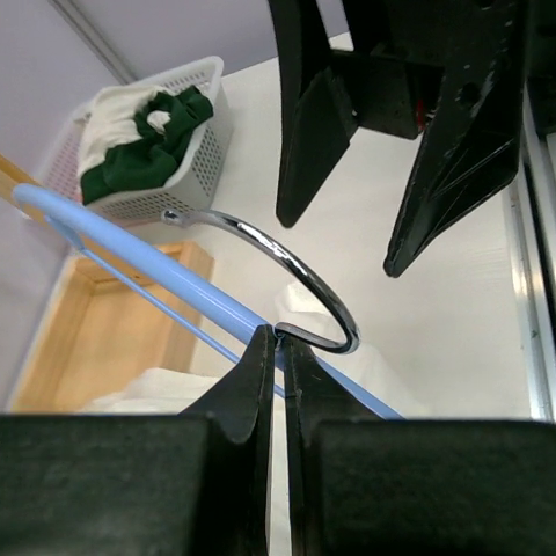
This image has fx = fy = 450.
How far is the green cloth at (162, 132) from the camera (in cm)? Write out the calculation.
Physical size ≈ 18.1 cm
Endpoints: (112, 192), (198, 92)
Size in the image = √((198 − 112)² + (192 − 92)²) = 132 px
Distance = focal length × physical size / size in the image = 450 × 18.1 / 132 = 61.7 cm
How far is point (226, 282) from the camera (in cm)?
59.8
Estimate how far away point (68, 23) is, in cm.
86.2
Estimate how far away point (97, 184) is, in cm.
61.2
